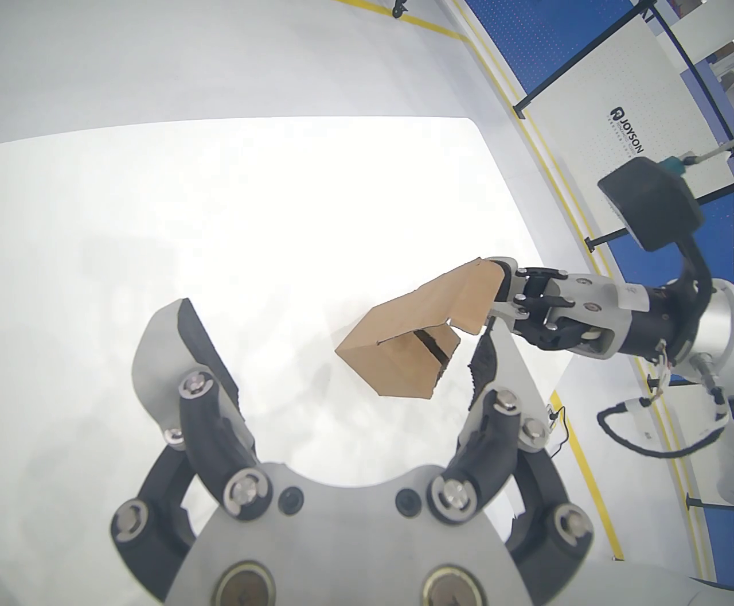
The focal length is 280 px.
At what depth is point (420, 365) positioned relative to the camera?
263mm

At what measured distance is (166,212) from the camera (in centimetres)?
25.0

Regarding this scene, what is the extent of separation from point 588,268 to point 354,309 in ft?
9.934

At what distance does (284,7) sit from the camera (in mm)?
1306

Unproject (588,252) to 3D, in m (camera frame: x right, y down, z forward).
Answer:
(2.218, -0.513, 2.462)

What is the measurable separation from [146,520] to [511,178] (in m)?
2.592

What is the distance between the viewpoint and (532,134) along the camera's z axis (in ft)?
8.034

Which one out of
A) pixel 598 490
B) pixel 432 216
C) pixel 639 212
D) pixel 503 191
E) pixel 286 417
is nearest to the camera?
pixel 639 212

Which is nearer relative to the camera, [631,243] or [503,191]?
[503,191]

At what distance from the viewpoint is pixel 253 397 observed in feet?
0.829

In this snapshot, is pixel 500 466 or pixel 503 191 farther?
pixel 503 191

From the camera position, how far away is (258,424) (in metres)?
0.250

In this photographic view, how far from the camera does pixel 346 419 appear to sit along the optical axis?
29.5cm

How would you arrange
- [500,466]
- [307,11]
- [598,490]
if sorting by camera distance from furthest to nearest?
[598,490], [307,11], [500,466]

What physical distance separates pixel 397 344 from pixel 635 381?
3161 millimetres

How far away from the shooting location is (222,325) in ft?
0.832

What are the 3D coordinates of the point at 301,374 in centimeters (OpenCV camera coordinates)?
(-5.1, 6.8, 28.1)

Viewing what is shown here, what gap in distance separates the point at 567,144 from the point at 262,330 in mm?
3169

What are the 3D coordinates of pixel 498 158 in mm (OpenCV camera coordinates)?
(1130, -1143, 2043)

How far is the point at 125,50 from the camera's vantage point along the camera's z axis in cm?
86.9

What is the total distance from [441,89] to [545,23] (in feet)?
4.076

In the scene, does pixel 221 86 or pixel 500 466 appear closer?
pixel 500 466

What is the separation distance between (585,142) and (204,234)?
3.136 m
